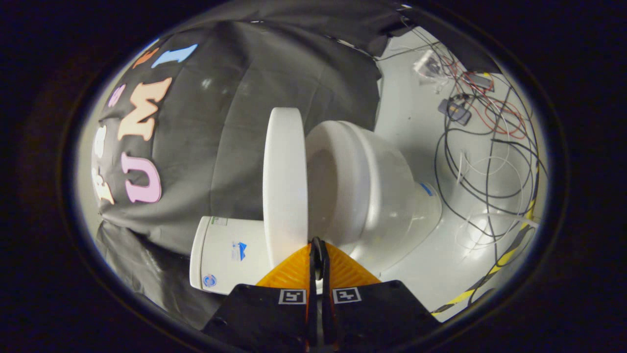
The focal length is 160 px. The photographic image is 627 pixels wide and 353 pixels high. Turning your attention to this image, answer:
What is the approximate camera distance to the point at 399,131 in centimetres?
56.0

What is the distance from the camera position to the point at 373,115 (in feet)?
2.350

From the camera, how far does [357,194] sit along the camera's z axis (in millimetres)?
169

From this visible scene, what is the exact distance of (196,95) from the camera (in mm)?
436

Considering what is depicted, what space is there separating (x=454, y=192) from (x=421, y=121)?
1.023ft

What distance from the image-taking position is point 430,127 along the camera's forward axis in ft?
1.386

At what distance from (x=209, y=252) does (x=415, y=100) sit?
3.099 ft

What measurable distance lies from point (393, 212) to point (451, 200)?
1.107 feet

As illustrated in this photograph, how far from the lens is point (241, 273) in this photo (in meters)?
0.336

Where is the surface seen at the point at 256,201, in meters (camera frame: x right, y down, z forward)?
(-0.281, 0.097, 0.701)

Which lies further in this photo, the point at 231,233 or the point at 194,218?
the point at 194,218

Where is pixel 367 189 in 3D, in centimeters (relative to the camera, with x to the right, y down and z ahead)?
(5.5, 0.9, 17.1)

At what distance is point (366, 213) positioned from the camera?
6.58 inches

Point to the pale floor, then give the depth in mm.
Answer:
(431, 274), 303 mm

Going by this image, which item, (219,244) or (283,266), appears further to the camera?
(219,244)

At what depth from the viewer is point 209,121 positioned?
513 mm

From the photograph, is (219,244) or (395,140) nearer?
(219,244)

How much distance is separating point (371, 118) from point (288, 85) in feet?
1.433
